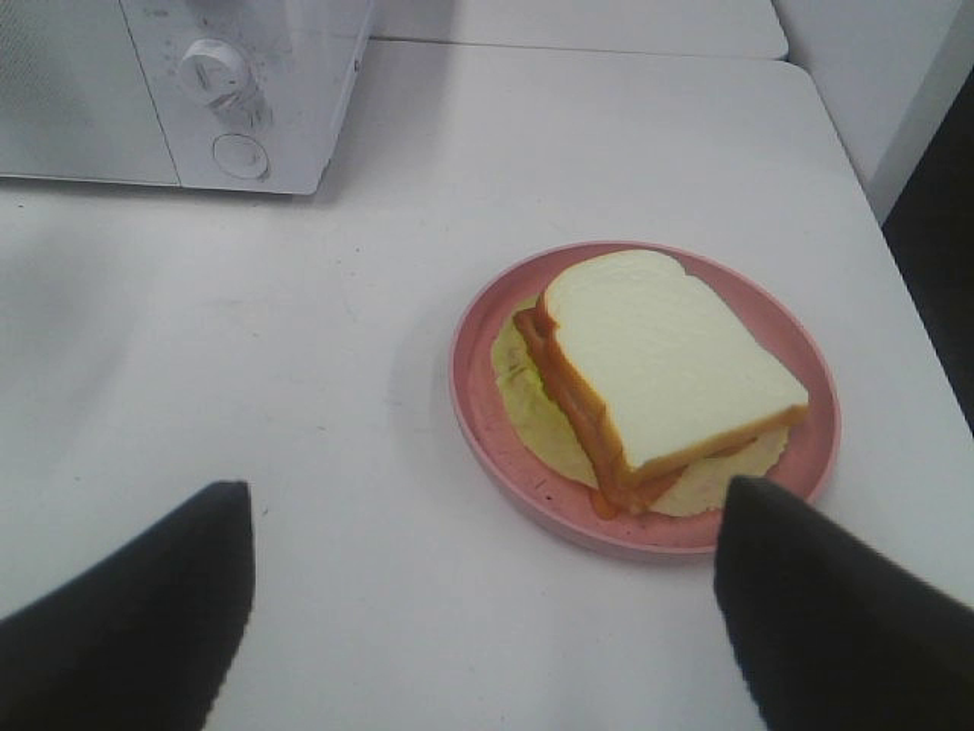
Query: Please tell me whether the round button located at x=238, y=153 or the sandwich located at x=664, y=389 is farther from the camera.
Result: the round button
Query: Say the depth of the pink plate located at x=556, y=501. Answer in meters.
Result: about 0.378 m
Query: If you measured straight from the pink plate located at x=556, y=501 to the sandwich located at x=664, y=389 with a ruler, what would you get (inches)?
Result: about 3.0 in
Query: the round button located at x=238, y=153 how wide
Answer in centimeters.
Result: about 3.5 cm
